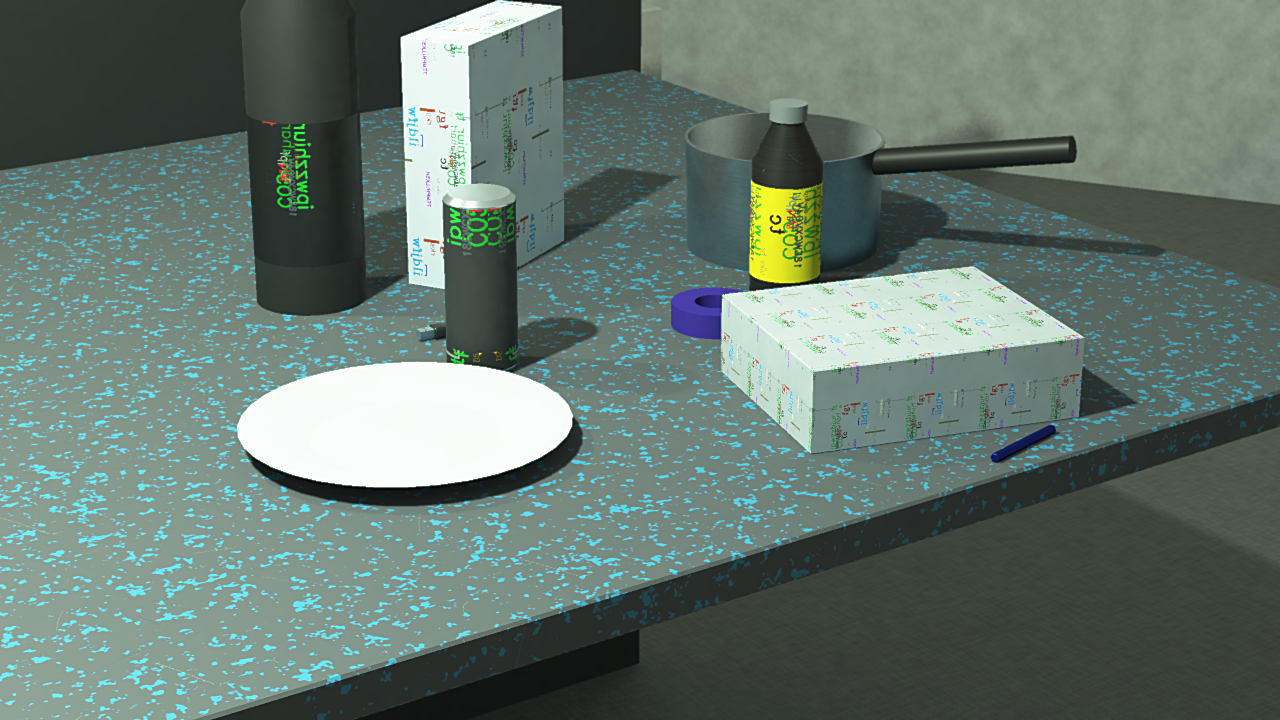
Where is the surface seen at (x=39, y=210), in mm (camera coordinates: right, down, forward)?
(-540, -135, 2108)

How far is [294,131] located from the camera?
1.790 meters

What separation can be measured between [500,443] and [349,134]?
0.350 m

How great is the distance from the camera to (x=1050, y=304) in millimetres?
1873

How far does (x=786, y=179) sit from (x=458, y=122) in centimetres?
26.2

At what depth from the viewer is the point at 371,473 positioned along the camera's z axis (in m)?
1.532

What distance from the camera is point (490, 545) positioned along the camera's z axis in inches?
56.81

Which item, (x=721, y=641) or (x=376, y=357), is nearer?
(x=376, y=357)

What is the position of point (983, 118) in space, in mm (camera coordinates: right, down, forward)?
(726, -511, 4955)

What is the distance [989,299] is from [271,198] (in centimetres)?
55.7

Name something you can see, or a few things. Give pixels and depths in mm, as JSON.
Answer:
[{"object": "plate", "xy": [404, 424], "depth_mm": 1618}, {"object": "box", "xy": [899, 358], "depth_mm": 1581}]

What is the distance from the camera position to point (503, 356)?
1.713 metres

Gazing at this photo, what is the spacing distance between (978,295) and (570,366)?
0.998ft

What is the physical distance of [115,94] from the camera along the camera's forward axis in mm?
2276

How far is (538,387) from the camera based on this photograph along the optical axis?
1.654 metres

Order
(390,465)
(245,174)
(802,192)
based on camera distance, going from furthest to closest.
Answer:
(245,174)
(802,192)
(390,465)

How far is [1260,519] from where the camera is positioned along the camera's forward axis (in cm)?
330.1
